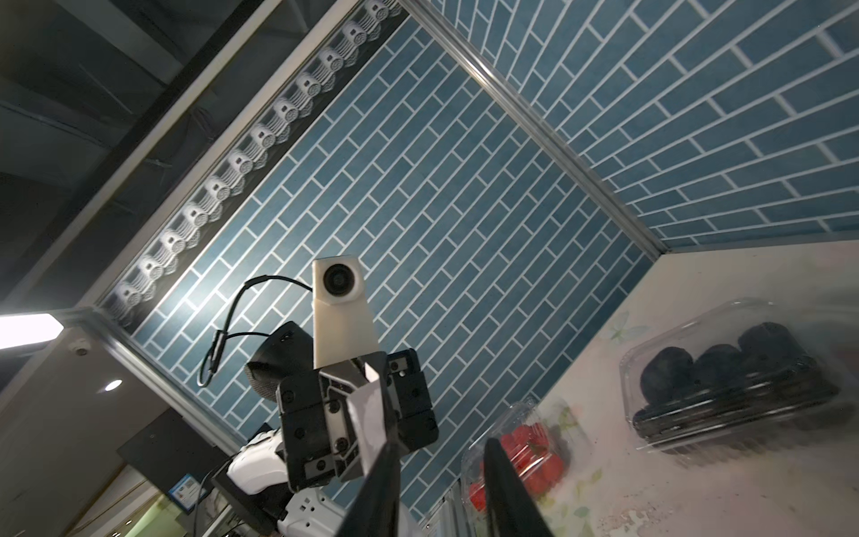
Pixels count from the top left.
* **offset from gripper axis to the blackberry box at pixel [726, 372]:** right 0.333 meters and down 0.156 meters
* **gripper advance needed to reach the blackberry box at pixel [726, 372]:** 0.205 meters
